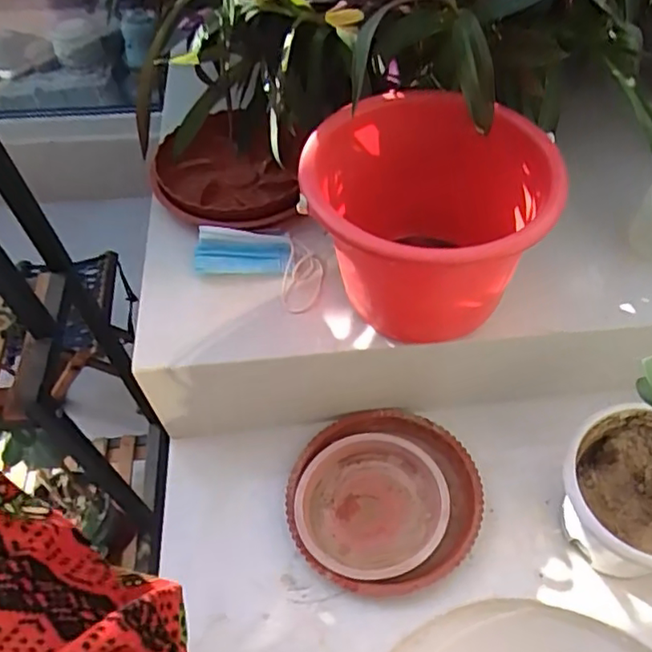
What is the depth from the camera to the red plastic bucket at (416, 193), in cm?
49.8
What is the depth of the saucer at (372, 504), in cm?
55.5
